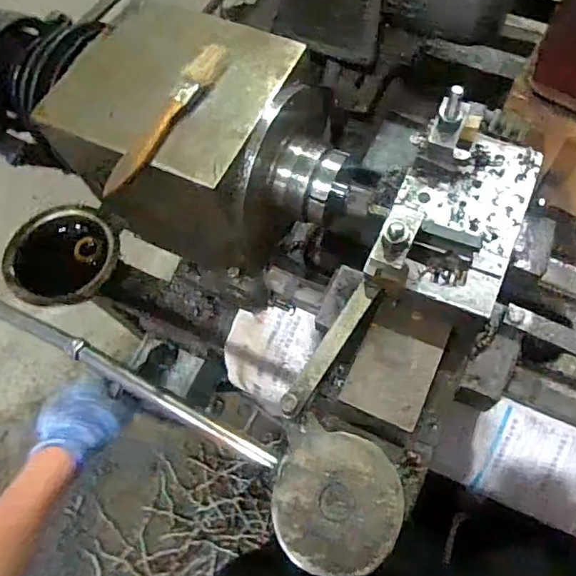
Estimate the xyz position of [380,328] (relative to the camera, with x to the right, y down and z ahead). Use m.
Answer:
(0.086, 0.035, 0.476)

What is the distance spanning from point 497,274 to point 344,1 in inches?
13.64

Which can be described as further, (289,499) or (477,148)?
(477,148)

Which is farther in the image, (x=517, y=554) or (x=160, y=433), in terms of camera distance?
(x=160, y=433)

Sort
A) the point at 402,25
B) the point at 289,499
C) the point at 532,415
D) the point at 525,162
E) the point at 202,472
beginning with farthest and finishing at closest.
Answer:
the point at 202,472 > the point at 402,25 > the point at 532,415 > the point at 525,162 > the point at 289,499

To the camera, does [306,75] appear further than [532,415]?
Yes

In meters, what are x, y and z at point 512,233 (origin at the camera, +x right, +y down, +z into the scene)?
(0.202, -0.049, 0.452)

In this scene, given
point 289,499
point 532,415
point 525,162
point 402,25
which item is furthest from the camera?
point 402,25

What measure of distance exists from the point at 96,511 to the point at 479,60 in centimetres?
124.8

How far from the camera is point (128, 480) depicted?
4.344 ft

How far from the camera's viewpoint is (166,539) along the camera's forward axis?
1.260m

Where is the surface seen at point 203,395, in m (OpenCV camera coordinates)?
(-0.196, 0.257, 1.359)

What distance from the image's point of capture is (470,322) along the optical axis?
18.60 inches

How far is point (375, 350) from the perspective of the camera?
1.539ft

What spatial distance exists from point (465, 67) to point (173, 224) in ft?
1.708

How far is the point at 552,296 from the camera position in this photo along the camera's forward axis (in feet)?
1.708

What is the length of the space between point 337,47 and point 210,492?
40.71 inches

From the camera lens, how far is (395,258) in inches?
16.36

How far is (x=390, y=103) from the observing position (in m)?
0.806

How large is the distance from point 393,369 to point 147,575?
3.367 ft

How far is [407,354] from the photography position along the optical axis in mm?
463

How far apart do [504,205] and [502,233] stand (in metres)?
0.029

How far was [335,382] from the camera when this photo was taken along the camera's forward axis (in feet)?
1.549
